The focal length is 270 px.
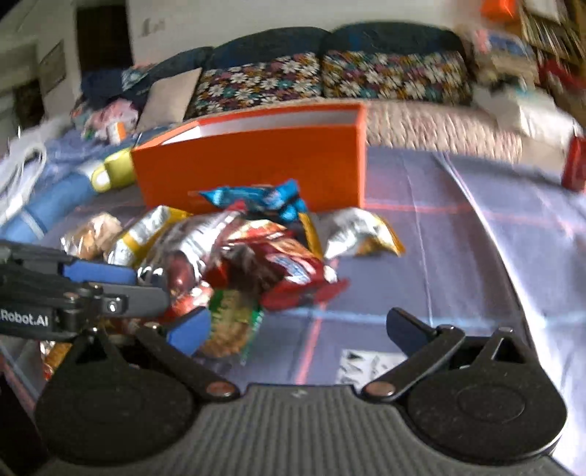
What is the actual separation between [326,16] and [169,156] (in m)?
1.667

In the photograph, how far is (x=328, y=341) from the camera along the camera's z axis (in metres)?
0.171

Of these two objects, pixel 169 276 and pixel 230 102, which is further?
pixel 230 102

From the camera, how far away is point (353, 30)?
3.819 ft

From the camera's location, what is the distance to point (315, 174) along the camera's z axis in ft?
0.834

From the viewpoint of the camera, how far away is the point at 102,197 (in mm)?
487

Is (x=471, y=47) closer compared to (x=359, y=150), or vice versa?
(x=359, y=150)

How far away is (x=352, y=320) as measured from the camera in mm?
183

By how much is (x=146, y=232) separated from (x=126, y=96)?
5.764 ft

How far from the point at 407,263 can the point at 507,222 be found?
6.33 inches

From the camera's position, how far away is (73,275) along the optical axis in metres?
0.138

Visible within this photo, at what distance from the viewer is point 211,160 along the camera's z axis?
0.878 ft

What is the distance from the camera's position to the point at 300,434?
42mm

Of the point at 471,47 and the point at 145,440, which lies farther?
the point at 471,47

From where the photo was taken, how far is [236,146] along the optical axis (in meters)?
0.253

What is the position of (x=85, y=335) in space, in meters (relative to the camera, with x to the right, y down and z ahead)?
(-0.073, 0.031, 0.067)

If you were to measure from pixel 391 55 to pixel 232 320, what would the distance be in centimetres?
149.3

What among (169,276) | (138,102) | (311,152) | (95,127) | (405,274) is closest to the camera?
(169,276)

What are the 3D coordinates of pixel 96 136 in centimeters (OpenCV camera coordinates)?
(-120.3, -62.6, 117.0)

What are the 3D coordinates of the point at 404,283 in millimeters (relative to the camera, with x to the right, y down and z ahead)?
(82, 32, 205)

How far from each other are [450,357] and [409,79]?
1.371 metres

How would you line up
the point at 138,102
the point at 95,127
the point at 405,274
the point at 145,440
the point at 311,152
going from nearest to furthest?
the point at 145,440 → the point at 405,274 → the point at 311,152 → the point at 95,127 → the point at 138,102

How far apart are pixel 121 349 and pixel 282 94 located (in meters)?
1.388
